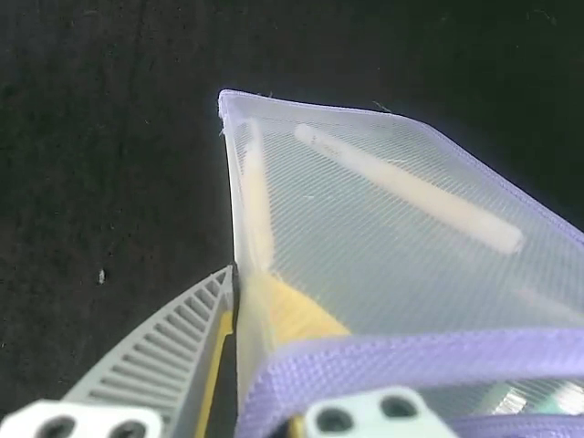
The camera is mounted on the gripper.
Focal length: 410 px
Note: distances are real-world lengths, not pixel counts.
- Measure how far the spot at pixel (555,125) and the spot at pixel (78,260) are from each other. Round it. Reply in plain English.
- Around 33 cm, point to point.
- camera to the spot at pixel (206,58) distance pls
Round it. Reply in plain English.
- Roughly 26 cm.
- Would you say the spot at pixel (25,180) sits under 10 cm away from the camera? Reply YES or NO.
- NO.
